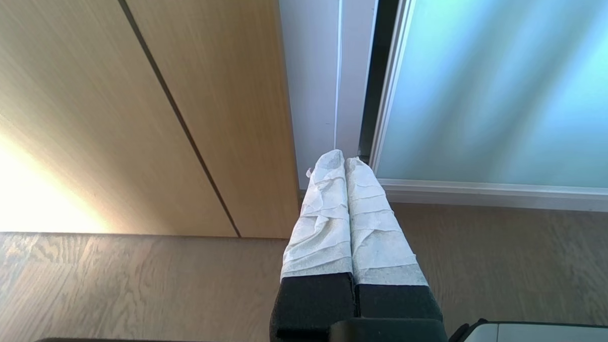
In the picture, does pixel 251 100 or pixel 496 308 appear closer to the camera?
pixel 251 100

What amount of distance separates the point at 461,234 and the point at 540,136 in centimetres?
29.7

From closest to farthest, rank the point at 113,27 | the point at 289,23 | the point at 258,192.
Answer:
the point at 113,27 < the point at 289,23 < the point at 258,192

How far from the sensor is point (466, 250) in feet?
2.652

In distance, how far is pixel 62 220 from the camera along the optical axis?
2.505ft

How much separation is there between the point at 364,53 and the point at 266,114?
0.190 metres

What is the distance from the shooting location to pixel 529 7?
46.3 cm

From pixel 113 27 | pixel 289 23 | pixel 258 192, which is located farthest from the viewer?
pixel 258 192

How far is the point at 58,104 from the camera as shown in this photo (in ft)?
1.491

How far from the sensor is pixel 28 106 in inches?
18.15

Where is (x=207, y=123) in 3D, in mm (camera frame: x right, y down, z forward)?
(-137, -68, 474)

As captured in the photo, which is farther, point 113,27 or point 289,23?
point 289,23

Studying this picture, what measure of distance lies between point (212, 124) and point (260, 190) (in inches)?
7.37

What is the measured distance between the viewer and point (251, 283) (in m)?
0.762

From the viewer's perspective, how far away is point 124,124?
48.1 cm

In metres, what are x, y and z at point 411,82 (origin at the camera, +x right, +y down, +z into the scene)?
(0.192, -0.156, 0.585)

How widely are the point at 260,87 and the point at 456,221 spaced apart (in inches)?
26.61

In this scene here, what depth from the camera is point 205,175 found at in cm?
58.4

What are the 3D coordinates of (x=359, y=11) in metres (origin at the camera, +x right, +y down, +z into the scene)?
(0.079, -0.224, 0.465)

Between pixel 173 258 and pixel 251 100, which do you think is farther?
pixel 173 258

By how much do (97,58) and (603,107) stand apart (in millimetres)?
826

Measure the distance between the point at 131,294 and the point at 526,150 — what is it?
945 millimetres

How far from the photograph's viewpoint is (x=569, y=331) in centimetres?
42.6
